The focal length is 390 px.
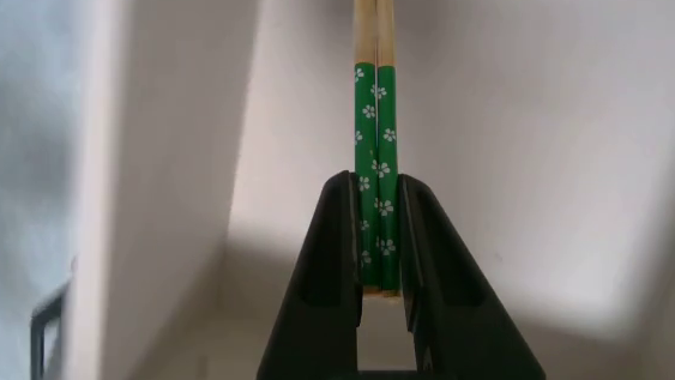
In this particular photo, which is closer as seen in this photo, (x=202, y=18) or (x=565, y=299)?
(x=202, y=18)

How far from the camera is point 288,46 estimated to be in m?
0.290

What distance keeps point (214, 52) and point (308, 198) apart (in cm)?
12.7

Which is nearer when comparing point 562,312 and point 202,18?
point 202,18

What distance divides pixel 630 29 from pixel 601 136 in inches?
2.78

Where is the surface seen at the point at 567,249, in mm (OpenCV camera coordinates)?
(176, 46, 293)

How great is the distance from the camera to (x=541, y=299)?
302 millimetres

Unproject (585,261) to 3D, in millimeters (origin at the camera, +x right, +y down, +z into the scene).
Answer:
(190, 55, 293)

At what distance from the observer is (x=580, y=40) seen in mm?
260

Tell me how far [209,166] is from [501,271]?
233mm

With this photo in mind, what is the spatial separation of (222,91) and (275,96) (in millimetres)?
46

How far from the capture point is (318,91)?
0.973 ft

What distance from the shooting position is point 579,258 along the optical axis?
0.293m

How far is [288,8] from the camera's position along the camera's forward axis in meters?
0.283

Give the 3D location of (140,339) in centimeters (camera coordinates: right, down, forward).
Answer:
(-11.6, 8.9, 23.3)

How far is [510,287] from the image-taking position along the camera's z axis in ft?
0.999

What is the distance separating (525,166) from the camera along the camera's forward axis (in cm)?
28.5

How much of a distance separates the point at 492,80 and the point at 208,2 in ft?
0.631

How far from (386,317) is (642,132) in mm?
227

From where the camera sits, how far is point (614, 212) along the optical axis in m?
0.282
